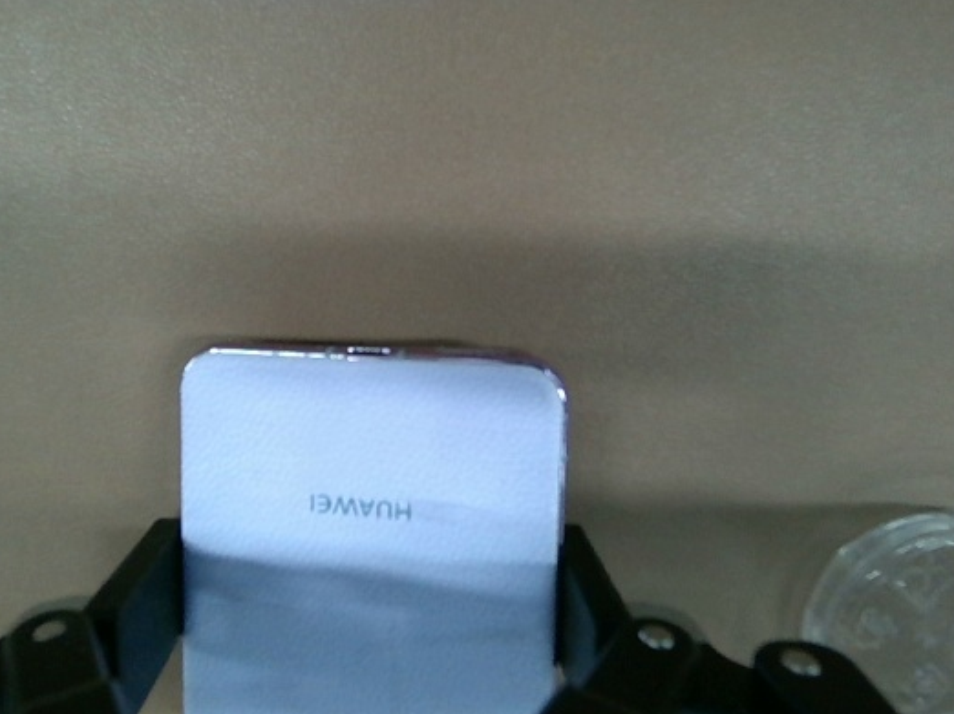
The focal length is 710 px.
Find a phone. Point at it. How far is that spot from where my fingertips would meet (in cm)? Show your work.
Where the fingertips would meet: pixel (376, 548), depth ≈ 16.4 cm
Phone: pixel (375, 488), depth ≈ 13.4 cm
Ahead = object depth - fingertip depth = 13.4 - 16.4 = -3.0 cm
Right of the fingertips ≈ 0.2 cm
Down from the fingertips ≈ -2.2 cm
Total distance = √(ahead² + right² + down²) = √((-3.0)² + 0.2² + (-2.2)²) = 3.7 cm
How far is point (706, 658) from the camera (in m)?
0.109
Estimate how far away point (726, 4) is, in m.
0.151
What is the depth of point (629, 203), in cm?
15.5
